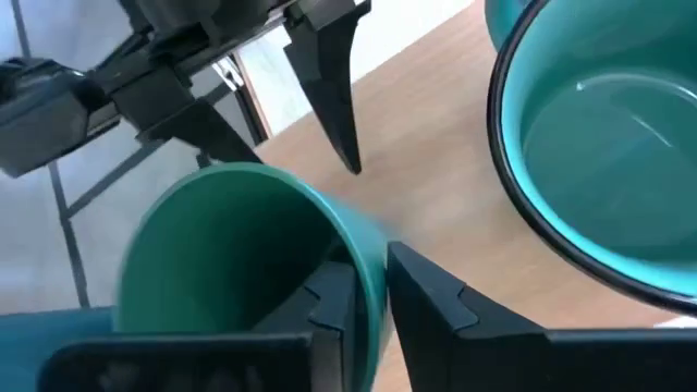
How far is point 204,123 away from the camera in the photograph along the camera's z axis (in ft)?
0.43

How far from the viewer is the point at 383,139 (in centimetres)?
22.3

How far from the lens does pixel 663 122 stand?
16.6cm

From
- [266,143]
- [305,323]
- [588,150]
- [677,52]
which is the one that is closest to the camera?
[305,323]

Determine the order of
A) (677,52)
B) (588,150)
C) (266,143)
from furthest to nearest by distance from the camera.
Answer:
(266,143) > (588,150) > (677,52)

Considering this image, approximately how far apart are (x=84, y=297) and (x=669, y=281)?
6.623 feet

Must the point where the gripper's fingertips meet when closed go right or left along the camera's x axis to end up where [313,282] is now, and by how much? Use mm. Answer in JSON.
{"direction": "left", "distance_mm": 18}

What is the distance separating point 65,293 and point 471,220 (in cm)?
205.1

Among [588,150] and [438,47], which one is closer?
[588,150]

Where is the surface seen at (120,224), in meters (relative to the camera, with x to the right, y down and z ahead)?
(-1.004, 0.122, 1.554)

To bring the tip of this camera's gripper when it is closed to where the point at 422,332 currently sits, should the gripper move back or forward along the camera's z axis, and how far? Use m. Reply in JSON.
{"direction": "back", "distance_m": 0.036}

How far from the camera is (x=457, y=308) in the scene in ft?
0.21

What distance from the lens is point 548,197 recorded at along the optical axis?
180mm

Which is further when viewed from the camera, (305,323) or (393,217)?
(393,217)

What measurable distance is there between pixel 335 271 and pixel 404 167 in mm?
143

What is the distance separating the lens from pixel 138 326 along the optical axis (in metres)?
0.10

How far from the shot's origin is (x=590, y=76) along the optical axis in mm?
170

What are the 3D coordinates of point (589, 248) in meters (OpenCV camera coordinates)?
(0.068, 0.015, 0.099)

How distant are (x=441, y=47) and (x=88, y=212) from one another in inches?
75.51

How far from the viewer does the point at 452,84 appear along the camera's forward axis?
21.0cm

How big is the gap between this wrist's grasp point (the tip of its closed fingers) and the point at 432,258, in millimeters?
104

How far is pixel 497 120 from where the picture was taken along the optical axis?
108mm

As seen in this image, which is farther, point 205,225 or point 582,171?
point 582,171

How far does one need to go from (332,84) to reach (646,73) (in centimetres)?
14.7

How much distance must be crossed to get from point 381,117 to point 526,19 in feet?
0.40

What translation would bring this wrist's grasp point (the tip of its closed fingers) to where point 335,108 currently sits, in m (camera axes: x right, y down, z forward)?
(-0.016, -0.058, 0.051)

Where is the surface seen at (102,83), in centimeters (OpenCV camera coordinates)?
(-8.0, -3.7, 11.5)
